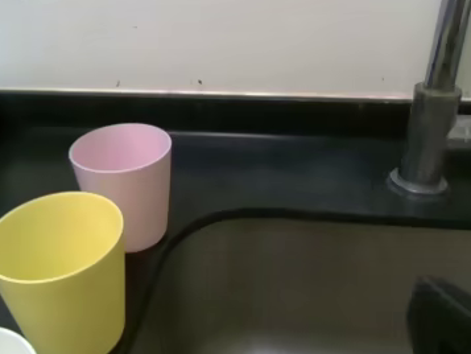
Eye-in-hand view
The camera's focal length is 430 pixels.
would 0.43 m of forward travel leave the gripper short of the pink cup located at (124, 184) no
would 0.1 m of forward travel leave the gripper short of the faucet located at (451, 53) yes
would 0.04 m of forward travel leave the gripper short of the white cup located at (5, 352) yes
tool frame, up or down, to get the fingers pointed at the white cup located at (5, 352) In gripper coordinates, the vertical direction toward the white cup located at (5, 352) is down.
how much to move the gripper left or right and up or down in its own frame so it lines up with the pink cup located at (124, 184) The alignment correction needed for the pink cup located at (124, 184) in the gripper's frame is 0.055 m to the left and 0.097 m down.
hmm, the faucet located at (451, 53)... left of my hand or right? The answer is right.
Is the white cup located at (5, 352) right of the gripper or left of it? That's left.
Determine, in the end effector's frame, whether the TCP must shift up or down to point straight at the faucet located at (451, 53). In the end effector's frame, the vertical direction toward the faucet located at (451, 53) is down.
